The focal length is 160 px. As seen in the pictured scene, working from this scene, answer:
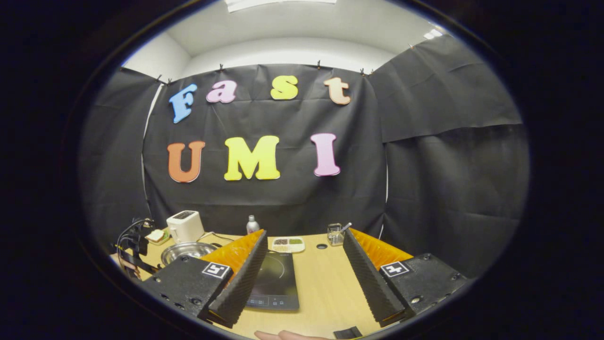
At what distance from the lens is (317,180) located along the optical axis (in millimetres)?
936

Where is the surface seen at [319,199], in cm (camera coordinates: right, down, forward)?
(10.2, 18.9, 93.8)

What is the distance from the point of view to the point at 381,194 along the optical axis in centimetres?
94.7

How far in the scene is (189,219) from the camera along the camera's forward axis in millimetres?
592

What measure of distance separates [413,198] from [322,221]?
60.1cm

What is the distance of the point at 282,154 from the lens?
0.935 meters

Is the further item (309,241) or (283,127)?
(283,127)

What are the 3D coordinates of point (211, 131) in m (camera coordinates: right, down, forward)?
(-0.627, -0.327, 0.851)

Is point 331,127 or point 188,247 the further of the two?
point 331,127

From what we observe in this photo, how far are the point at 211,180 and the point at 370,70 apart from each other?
169.9 cm

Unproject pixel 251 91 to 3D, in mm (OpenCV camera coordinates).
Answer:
(-382, -678, 908)

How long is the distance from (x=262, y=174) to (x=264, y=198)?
16.7 cm

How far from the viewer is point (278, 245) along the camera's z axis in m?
0.666

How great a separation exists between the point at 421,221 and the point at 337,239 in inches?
19.65

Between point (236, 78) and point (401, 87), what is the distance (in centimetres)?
121.4

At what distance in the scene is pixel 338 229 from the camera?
2.309ft

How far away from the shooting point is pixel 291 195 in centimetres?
92.0

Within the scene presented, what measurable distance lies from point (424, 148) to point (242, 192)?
1.117 m

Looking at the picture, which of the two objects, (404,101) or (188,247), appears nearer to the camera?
(188,247)

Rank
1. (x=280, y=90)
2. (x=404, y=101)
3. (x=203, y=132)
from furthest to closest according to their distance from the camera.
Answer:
(x=280, y=90) > (x=203, y=132) > (x=404, y=101)

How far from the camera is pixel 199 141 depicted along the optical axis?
0.822 m

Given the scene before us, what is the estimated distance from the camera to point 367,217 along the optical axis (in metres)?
0.946

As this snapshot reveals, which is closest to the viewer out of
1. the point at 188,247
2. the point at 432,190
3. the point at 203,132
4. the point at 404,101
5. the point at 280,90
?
the point at 188,247
